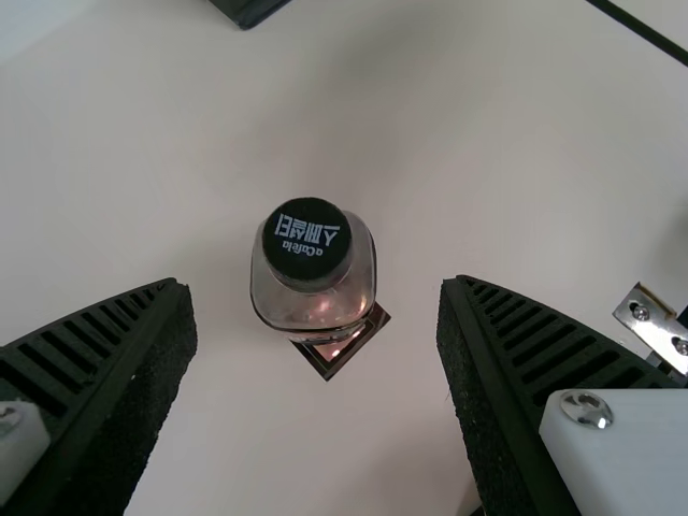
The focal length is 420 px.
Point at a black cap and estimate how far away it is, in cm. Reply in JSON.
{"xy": [306, 233], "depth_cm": 18.5}
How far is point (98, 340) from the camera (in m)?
0.090
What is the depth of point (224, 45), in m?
0.409
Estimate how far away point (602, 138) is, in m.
0.387
